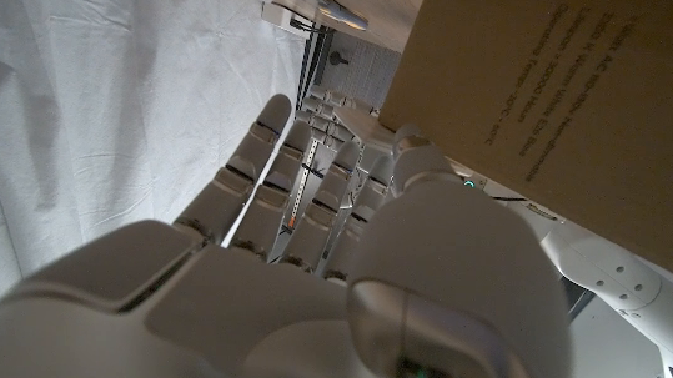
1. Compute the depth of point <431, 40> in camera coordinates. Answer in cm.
14.8 centimetres.
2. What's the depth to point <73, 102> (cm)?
51.2 centimetres.
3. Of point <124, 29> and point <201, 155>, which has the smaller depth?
Point <124, 29>.
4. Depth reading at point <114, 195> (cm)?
62.9 centimetres.
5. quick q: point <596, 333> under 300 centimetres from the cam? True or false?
True.
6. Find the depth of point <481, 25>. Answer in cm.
13.4 centimetres.
